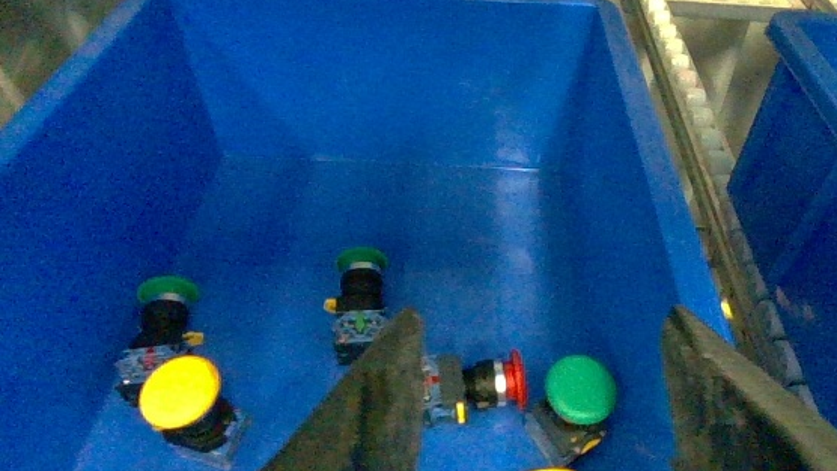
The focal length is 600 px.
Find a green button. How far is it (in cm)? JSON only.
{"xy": [580, 385], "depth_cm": 32.5}
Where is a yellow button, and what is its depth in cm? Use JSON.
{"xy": [178, 393], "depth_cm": 30.6}
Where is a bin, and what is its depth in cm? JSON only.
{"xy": [238, 131], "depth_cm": 53.2}
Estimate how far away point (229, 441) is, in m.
0.331
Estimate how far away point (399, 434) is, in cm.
8.0
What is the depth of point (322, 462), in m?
0.066
